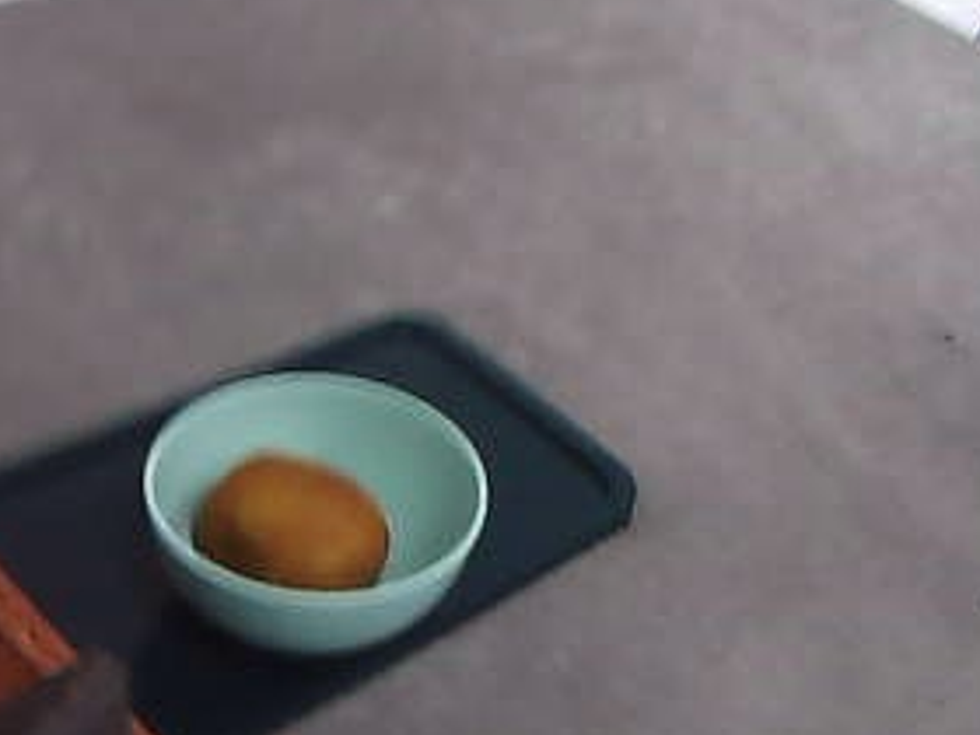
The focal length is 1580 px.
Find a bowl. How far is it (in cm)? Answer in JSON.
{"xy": [362, 428], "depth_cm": 62.9}
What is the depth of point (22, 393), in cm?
66.0
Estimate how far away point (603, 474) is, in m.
0.696
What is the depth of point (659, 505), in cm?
69.7
